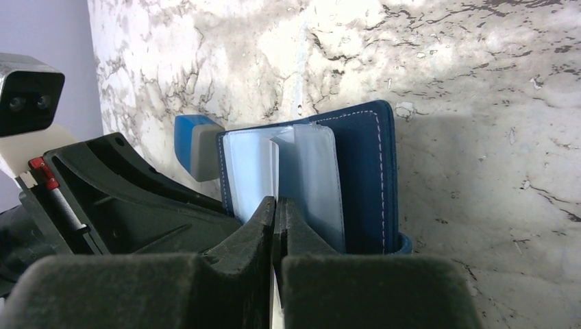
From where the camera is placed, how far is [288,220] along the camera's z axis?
0.355ft

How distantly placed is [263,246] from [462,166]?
0.077 meters

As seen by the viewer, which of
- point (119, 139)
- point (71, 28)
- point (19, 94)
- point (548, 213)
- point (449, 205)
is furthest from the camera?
point (71, 28)

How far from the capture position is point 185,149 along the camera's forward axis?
0.761ft

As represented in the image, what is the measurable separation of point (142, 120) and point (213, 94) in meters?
0.188

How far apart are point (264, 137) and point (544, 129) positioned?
12.0 cm

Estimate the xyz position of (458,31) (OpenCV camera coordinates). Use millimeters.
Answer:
(57, -47, 102)

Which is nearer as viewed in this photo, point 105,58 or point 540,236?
point 540,236

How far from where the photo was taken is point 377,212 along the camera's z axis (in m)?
0.117

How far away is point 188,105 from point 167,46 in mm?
67

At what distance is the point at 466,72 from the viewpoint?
0.102 metres

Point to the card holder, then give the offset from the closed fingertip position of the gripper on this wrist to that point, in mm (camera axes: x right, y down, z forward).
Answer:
(369,178), offset (37, -14, -32)

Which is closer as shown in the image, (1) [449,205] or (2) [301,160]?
(1) [449,205]

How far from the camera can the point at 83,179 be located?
16.7 cm

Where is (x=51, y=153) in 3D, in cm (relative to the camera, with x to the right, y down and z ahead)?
(-13.7, -0.8, 16.6)

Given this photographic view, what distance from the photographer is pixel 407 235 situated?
128 mm

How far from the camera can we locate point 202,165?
22.3 centimetres

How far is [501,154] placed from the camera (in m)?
0.098
